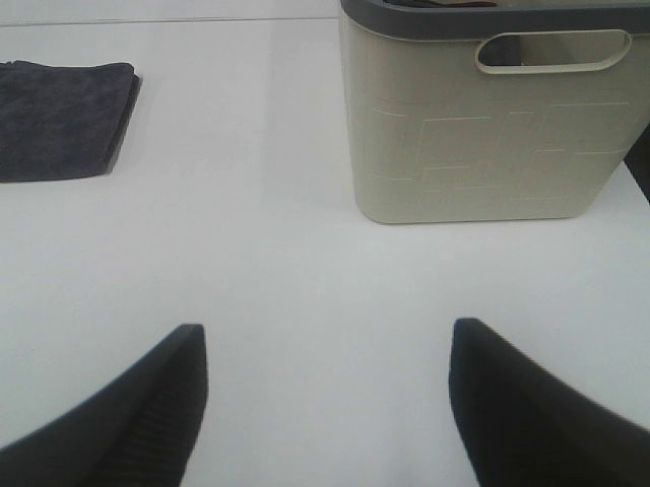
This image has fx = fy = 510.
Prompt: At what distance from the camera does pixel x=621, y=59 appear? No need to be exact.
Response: 32 centimetres

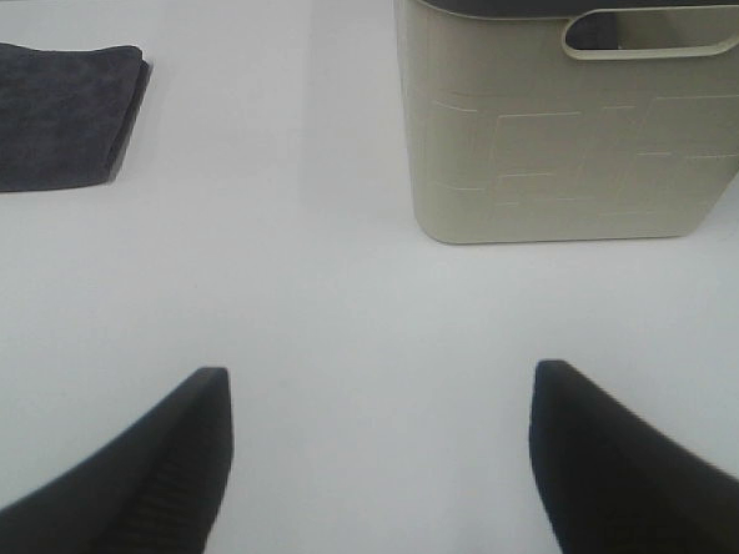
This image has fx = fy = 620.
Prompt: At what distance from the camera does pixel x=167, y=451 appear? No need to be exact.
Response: 9 centimetres

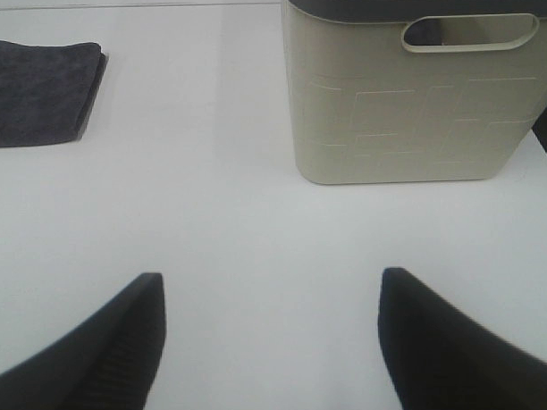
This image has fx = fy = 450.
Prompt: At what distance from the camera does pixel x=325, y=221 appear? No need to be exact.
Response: 44 centimetres

